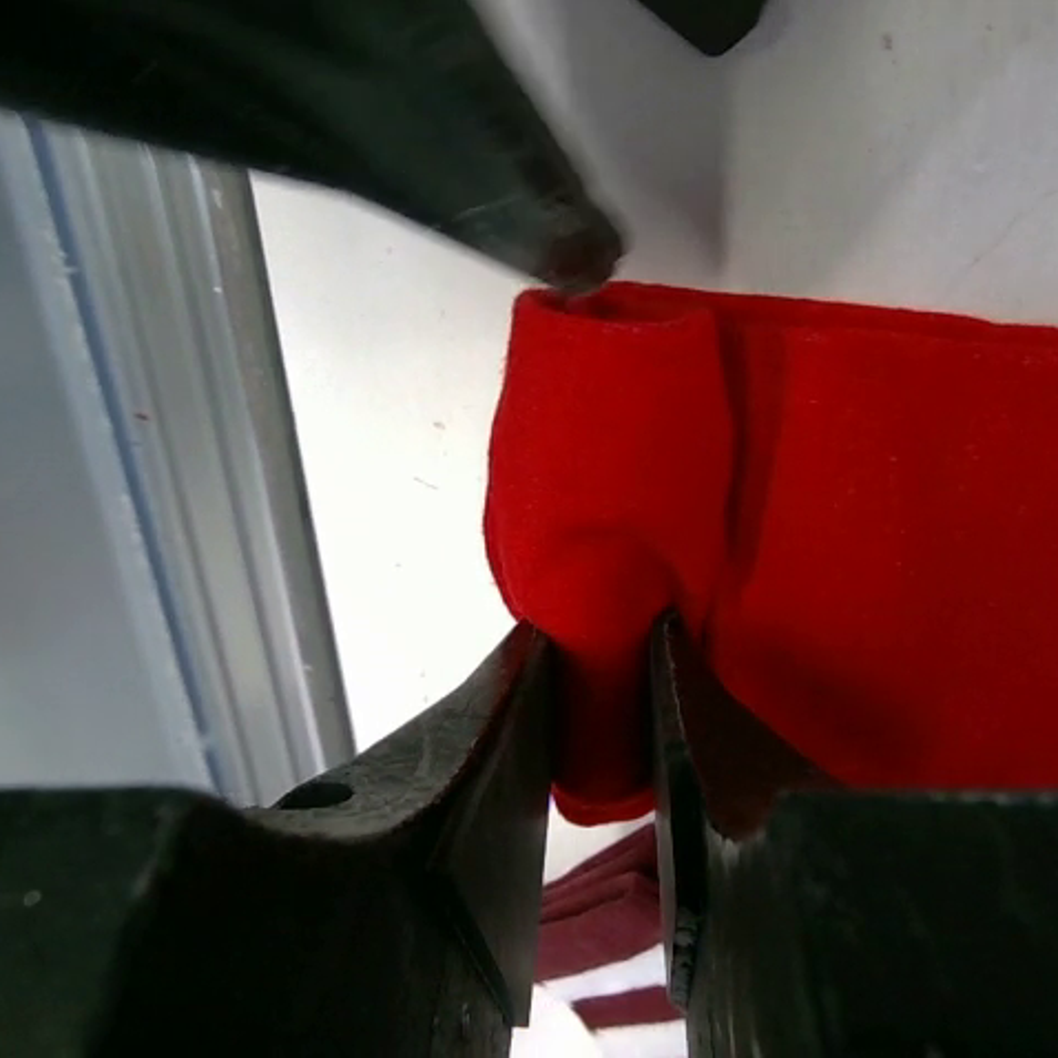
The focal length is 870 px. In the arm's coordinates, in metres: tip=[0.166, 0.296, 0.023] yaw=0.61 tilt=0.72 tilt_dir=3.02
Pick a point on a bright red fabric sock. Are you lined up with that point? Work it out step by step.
Bright red fabric sock: at (979, 554)
Where the gripper would land if lowered vertically: (652, 594)
Offset right in the picture ≈ 0.056 m
Offset up in the picture ≈ 0.026 m
Picture right, in the arm's axes = (cos(yaw), sin(yaw)) = (cos(0.61), sin(0.61)) = (0.820, 0.573)
Picture up, in the arm's axes = (-sin(yaw), cos(yaw)) = (-0.573, 0.820)
Move = offset right × picture right + offset up × picture up = 0.056 × (0.820, 0.573) + 0.026 × (-0.573, 0.820) = (0.031, 0.053) m
Goal = tip + move = (0.166, 0.296) + (0.031, 0.053) = (0.197, 0.349) m
Distance to move = √(0.031² + 0.053²) = 0.061 m
Lined up (within 0.02 m)? 0.061 ≥ 0.02, so no
